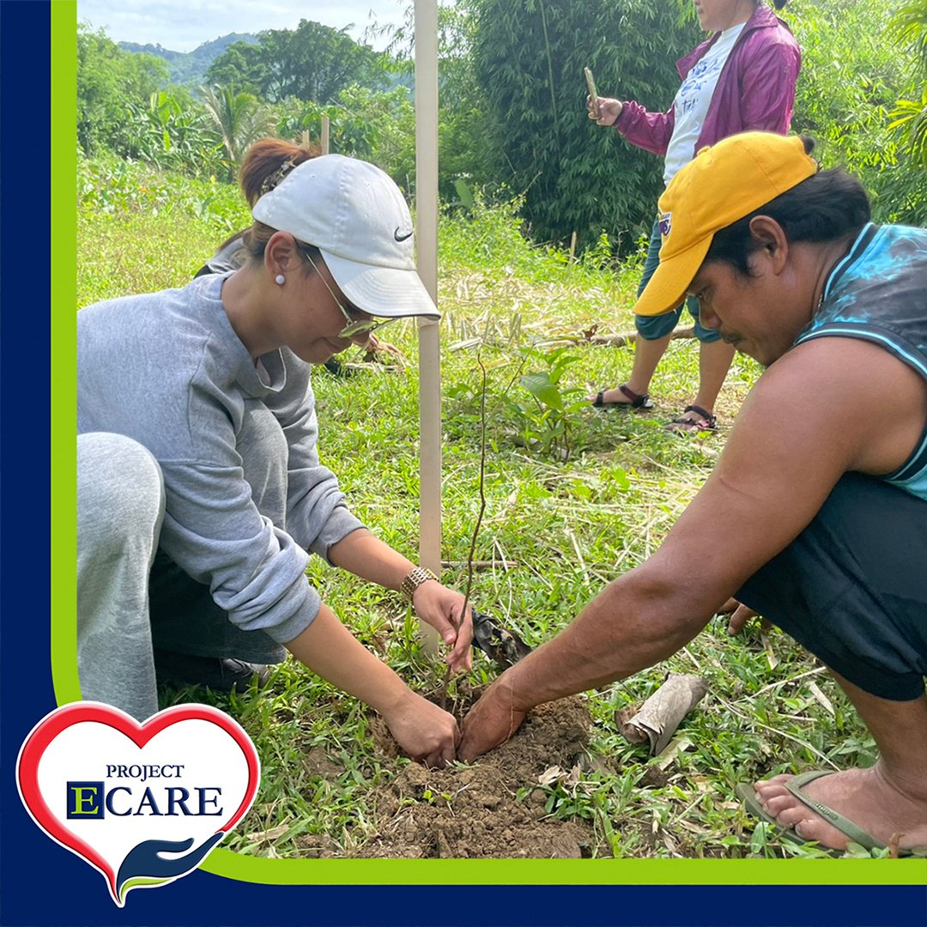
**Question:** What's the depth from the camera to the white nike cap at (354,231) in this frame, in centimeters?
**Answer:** 160.5 cm.

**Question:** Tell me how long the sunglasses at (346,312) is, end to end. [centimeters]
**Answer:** 13.8 cm.

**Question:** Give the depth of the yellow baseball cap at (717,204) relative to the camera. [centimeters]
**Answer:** 153.6 cm.

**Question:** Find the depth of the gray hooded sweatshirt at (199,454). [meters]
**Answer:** 1.611 m.

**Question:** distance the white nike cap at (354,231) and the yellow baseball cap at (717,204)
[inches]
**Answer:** 16.7 in.

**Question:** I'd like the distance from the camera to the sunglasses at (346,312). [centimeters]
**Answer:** 163.4 cm.

